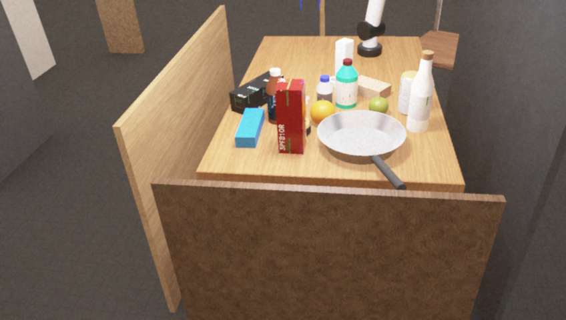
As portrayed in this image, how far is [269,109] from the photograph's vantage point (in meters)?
1.327

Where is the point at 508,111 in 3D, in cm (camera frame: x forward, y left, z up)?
(126.9, -64.9, 13.9)

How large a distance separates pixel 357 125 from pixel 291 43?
749mm

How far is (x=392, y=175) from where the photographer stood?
1005 millimetres

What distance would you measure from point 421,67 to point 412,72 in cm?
14.5

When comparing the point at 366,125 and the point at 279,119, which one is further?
the point at 366,125

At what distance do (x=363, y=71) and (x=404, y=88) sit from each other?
13.89 inches

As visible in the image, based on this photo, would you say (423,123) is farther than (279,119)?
Yes

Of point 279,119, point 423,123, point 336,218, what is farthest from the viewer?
point 423,123

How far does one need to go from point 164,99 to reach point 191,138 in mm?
272

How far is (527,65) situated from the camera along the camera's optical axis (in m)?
1.149

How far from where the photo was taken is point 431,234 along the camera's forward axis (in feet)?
2.929

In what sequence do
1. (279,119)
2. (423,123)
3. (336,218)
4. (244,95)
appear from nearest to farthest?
(336,218) < (279,119) < (423,123) < (244,95)

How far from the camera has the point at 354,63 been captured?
1.707m

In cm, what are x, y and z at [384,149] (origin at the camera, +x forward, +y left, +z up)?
(120.4, -27.6, 3.0)

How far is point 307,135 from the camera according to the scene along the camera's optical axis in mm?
1275

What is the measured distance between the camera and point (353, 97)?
138.6cm

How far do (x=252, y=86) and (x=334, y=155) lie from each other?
1.346ft

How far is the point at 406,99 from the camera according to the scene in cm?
132.2

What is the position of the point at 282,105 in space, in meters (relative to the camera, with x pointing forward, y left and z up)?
(1.130, 0.001, 0.139)

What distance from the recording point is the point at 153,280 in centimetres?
165.3

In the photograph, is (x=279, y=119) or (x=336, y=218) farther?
(x=279, y=119)

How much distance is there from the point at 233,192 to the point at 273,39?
1.230 m
